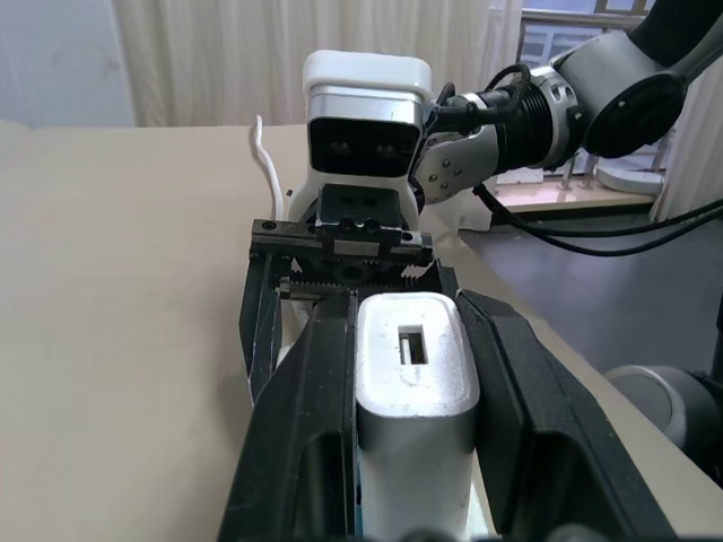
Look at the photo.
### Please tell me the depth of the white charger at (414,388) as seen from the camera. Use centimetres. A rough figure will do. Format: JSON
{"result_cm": 8}

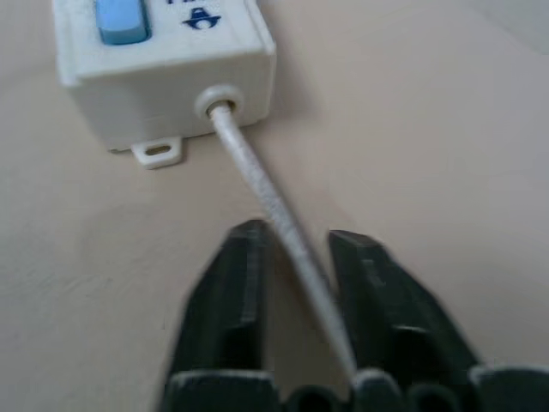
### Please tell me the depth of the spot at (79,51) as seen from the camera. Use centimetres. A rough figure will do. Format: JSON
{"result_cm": 10}

